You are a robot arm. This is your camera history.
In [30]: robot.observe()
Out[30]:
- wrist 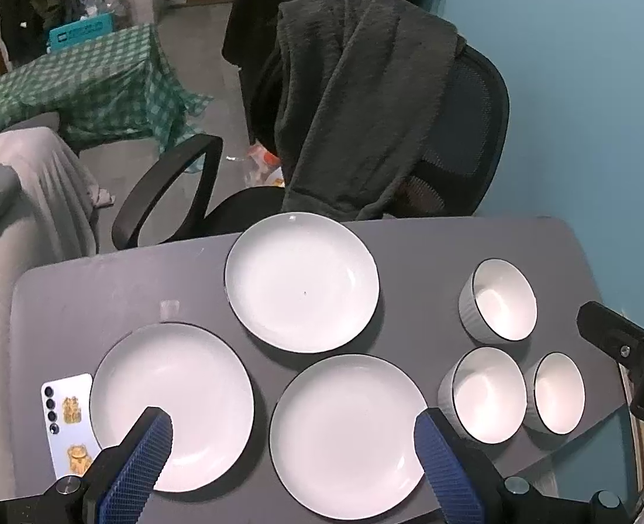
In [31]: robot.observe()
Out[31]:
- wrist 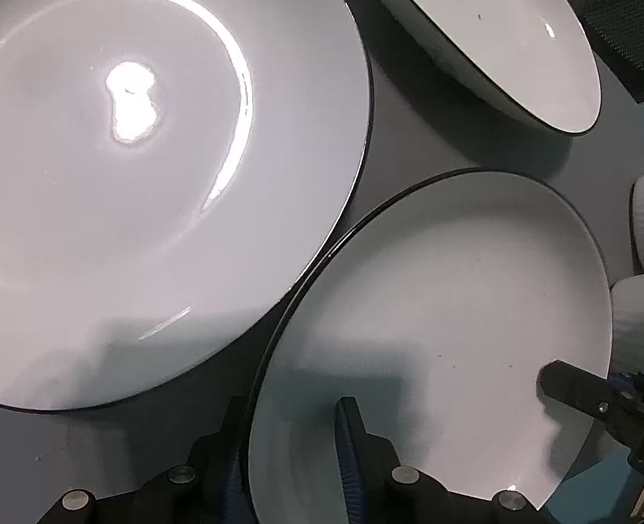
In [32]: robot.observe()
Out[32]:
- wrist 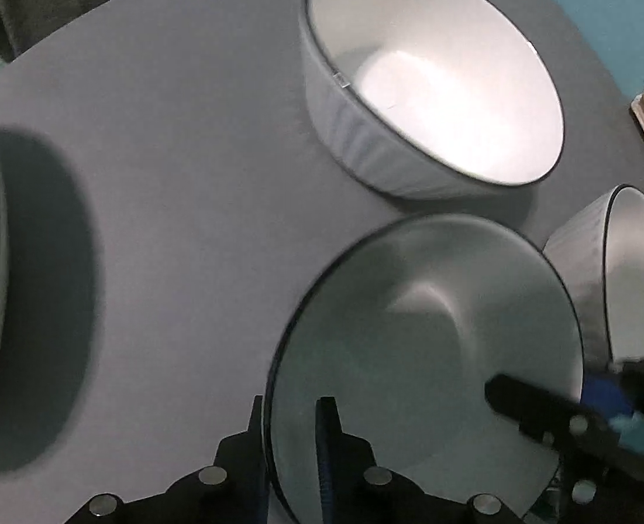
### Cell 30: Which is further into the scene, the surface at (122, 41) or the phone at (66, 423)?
the surface at (122, 41)

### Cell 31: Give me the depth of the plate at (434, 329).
129 mm

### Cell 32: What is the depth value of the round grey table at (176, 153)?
148 mm

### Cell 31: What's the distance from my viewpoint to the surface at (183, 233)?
113 mm

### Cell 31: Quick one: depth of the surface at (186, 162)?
115 mm

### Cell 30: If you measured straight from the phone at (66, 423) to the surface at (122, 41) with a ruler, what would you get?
1601 mm

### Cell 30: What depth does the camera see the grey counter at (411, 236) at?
529 mm

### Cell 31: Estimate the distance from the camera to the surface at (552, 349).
141 mm

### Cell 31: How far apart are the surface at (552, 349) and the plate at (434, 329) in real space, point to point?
70 mm

